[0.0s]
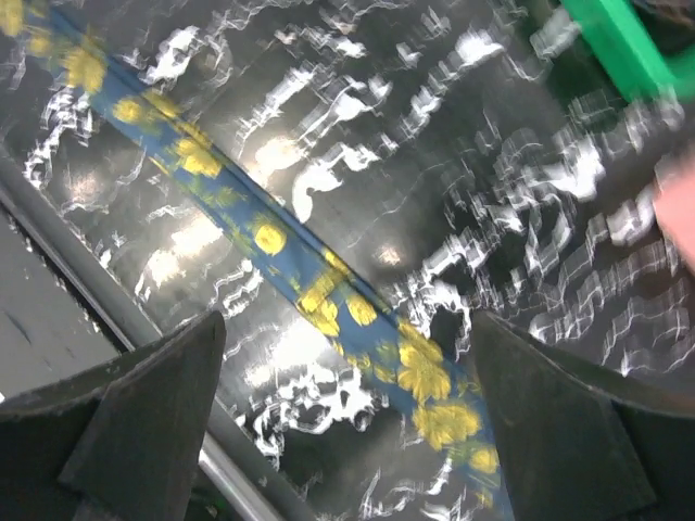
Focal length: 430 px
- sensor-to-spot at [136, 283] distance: 37.9 cm
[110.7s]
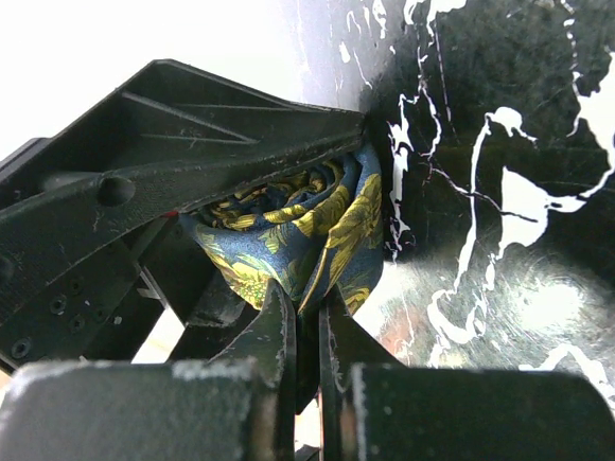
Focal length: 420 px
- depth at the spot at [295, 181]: 14.5 cm
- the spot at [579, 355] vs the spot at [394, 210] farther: the spot at [394, 210]
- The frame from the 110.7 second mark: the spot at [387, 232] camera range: 16.7 cm
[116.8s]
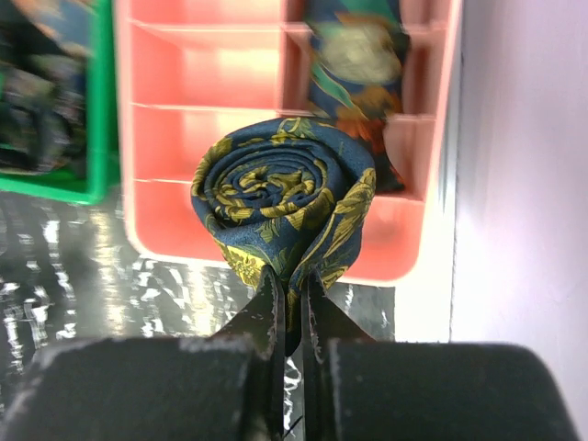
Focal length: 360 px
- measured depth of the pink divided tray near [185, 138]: 35.5 cm
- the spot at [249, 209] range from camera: 13.2 cm
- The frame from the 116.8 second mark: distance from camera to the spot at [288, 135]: 15.0 cm
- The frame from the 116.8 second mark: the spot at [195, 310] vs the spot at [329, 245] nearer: the spot at [329, 245]
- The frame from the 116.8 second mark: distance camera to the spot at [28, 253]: 42.4 cm
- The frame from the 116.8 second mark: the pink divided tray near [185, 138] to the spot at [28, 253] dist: 25.1 cm
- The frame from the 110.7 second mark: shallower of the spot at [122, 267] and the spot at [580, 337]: the spot at [580, 337]
